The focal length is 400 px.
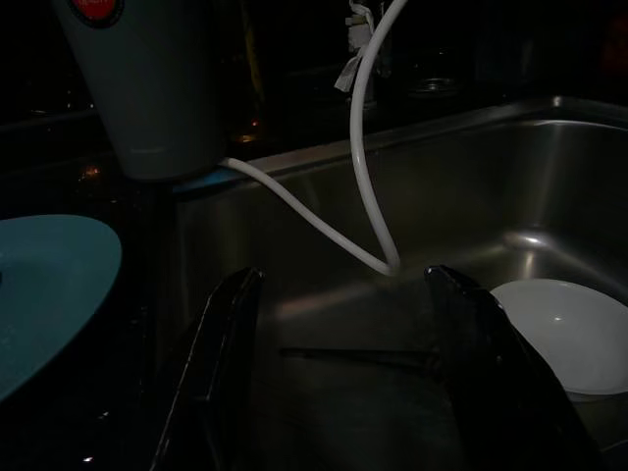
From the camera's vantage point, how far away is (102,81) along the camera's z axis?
1.099 ft

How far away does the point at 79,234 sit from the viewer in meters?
0.279

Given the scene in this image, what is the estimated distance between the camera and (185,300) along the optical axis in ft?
0.943

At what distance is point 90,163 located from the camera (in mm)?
450

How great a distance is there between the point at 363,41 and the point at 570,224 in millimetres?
354

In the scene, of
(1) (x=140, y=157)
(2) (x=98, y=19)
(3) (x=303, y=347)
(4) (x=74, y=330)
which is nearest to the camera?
(4) (x=74, y=330)

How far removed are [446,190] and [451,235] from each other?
0.068m

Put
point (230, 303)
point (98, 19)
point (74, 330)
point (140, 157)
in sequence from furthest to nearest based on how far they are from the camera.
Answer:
point (140, 157)
point (98, 19)
point (74, 330)
point (230, 303)

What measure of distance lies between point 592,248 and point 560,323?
0.125 m

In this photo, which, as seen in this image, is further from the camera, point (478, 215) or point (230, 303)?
point (478, 215)

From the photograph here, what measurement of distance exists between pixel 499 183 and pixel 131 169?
445 mm

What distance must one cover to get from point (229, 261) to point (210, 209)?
0.199 ft

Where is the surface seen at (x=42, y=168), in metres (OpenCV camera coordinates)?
(-0.309, -0.076, 0.450)

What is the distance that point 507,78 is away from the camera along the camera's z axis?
1.761ft

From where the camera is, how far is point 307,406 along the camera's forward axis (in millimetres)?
411

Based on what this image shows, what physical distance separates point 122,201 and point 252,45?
206mm

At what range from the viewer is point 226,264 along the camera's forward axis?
1.414 feet

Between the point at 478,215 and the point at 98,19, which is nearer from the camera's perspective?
the point at 98,19

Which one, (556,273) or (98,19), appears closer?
(98,19)

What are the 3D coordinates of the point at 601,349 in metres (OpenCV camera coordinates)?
(0.298, 0.119, 0.414)

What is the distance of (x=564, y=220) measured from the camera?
0.525m

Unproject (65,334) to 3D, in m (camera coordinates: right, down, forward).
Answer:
(-0.128, 0.050, 0.203)

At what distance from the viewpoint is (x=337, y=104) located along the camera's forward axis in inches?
20.61
